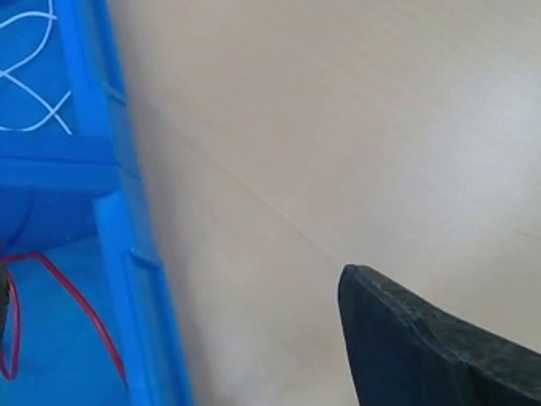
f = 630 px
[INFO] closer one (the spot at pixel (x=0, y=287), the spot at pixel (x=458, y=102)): spot at pixel (x=0, y=287)
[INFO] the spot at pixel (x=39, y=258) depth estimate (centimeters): 32.0
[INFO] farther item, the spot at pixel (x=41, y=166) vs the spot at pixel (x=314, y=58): spot at pixel (x=314, y=58)
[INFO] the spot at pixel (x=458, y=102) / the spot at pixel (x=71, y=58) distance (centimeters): 17.9
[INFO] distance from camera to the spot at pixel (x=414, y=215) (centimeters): 29.5
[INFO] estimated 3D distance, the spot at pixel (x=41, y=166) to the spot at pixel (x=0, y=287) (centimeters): 10.8
